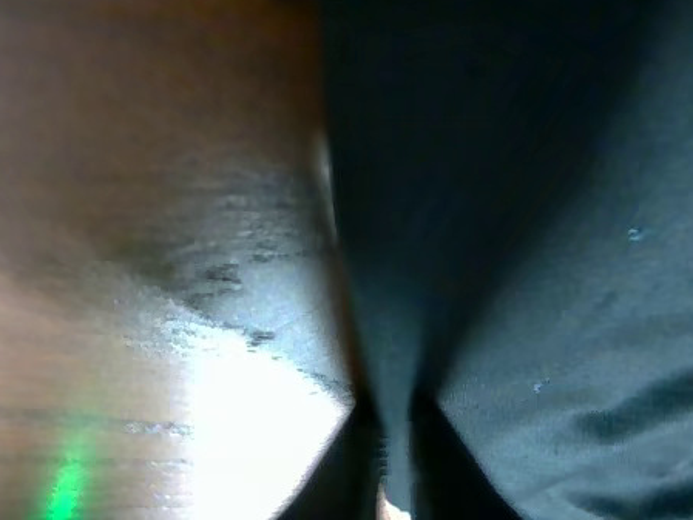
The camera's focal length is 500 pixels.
> gripper has to go right for the black cloth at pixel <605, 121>? Answer yes or no.
yes
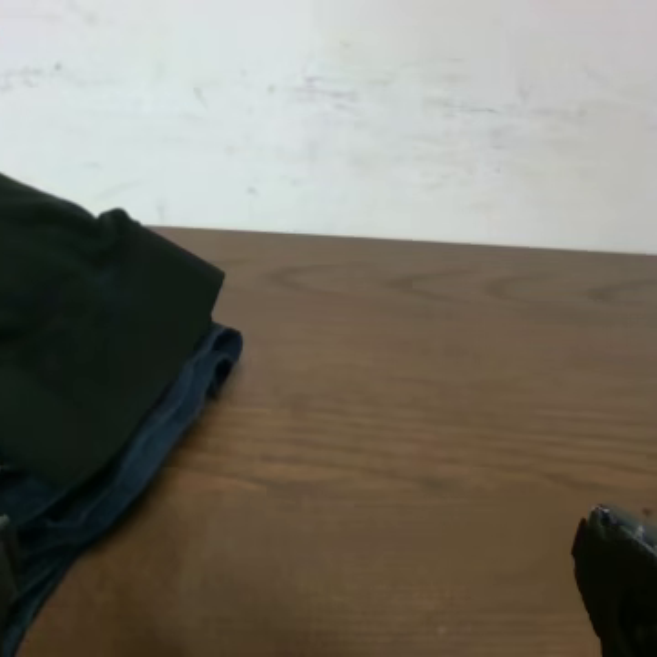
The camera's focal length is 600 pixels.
> gripper has to go right for the black fabric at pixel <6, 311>? Answer yes or no.
no
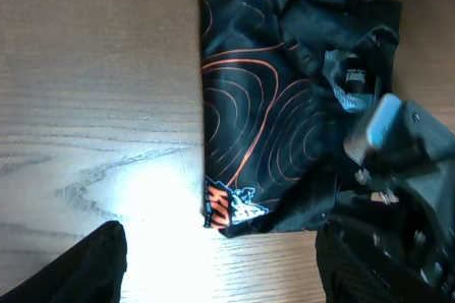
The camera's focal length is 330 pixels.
> gripper has to go right for the black fabric at pixel <288, 12>? Answer yes or no.
yes
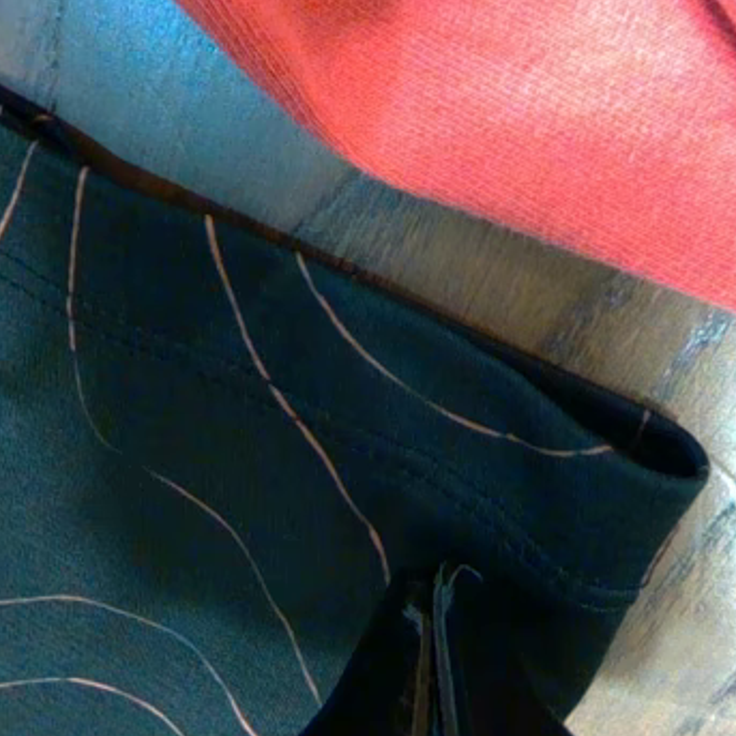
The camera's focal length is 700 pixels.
> gripper has to go right for the black fabric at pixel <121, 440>? Answer yes or no.
no
